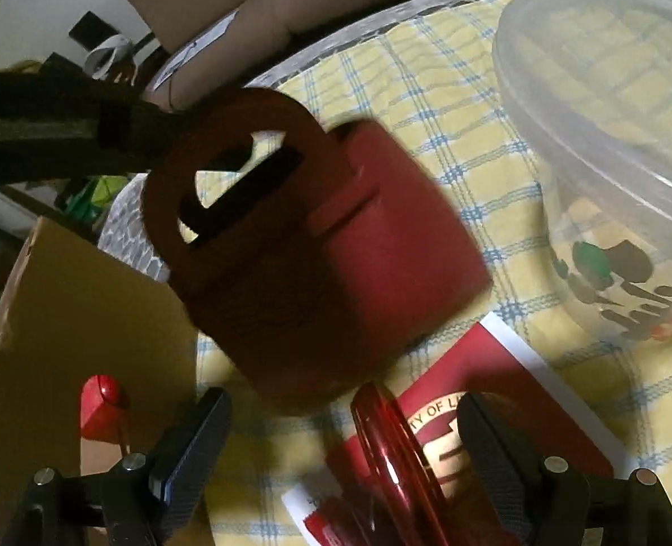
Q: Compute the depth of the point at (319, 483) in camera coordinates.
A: 147 millimeters
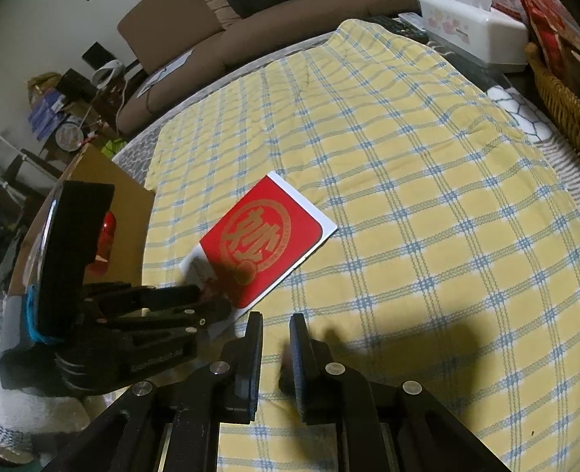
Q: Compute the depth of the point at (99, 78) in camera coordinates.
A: 851 millimeters
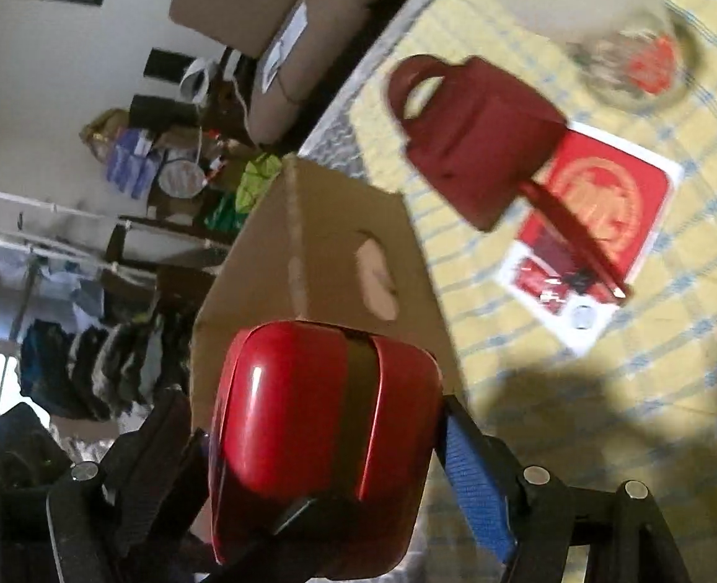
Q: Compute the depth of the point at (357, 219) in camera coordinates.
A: 337 millimeters
